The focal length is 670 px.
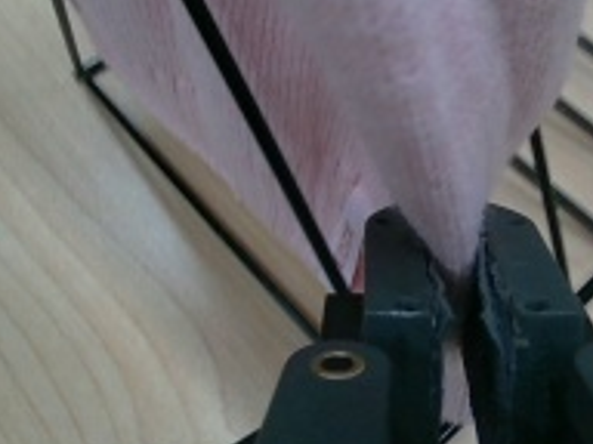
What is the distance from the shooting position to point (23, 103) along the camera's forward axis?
0.27 metres

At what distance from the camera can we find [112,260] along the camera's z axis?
0.756 feet

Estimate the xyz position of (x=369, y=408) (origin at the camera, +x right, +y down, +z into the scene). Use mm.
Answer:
(7, 17, 62)

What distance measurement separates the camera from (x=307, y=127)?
133 millimetres

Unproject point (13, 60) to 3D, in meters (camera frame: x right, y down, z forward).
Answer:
(-0.109, -0.064, 0.280)

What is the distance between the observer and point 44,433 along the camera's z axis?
205 millimetres

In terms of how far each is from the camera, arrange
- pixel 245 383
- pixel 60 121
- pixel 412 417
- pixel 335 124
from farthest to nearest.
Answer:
1. pixel 60 121
2. pixel 245 383
3. pixel 335 124
4. pixel 412 417

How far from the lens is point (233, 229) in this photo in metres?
0.23

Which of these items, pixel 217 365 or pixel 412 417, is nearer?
pixel 412 417

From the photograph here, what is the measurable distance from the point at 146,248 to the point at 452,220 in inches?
6.25

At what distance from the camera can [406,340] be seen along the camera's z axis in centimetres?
7.6

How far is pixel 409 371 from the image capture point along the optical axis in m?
0.08

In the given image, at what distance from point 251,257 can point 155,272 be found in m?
0.03

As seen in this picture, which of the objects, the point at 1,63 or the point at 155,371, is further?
the point at 1,63

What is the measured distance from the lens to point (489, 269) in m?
0.09

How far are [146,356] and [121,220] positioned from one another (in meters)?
0.05

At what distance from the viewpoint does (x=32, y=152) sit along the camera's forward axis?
0.26 metres

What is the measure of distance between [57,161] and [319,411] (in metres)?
0.21

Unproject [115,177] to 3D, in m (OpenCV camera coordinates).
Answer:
(-0.062, -0.016, 0.247)

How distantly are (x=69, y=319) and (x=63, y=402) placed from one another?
26mm

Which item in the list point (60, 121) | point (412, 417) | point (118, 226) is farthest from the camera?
point (60, 121)

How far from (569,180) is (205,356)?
0.14 metres

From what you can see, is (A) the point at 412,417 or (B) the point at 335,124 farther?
(B) the point at 335,124
